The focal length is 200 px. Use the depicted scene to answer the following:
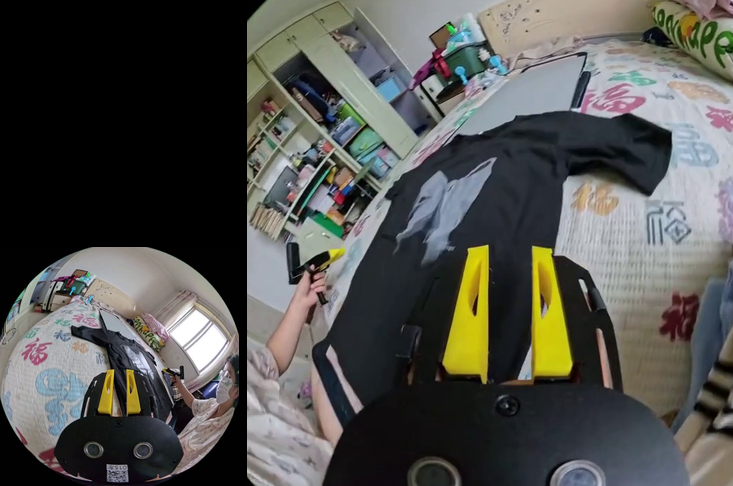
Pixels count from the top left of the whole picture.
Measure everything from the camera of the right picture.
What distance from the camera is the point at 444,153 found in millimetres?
806

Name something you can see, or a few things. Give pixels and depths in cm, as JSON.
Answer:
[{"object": "black short sleeve shirt", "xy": [504, 185], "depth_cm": 45.9}, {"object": "grey board", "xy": [538, 91], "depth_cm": 76.5}, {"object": "white quilt", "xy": [637, 241], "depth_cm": 26.2}]

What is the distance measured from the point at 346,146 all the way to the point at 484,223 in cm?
340.7

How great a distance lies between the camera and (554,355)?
0.06 meters

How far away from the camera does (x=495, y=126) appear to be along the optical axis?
71.7cm

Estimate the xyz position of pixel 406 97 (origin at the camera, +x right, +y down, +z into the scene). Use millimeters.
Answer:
(-1575, -2655, 2961)

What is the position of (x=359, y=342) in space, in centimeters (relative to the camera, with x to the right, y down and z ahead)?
(-39.0, 28.0, 46.8)

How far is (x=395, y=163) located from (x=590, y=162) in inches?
140.06

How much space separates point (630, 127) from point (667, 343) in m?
0.48

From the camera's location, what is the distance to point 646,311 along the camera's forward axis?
0.21 meters

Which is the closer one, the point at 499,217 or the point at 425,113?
the point at 499,217

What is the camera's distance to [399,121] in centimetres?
288.5

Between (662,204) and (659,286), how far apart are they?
14.7 centimetres

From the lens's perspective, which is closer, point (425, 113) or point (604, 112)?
point (604, 112)

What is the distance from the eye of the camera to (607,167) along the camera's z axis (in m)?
0.35

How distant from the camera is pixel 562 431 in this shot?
34 mm

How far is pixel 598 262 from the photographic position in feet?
0.94

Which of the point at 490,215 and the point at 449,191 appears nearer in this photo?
the point at 490,215
